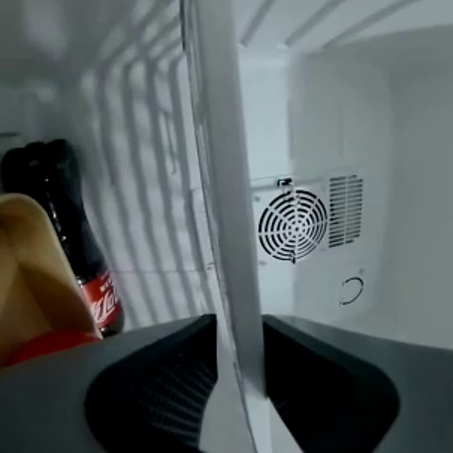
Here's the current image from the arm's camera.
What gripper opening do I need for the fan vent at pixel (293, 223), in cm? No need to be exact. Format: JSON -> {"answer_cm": 8}
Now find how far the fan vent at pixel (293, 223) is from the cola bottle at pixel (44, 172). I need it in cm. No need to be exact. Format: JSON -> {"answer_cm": 23}
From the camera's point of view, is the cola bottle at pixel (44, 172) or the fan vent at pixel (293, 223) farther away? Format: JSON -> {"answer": "fan vent"}
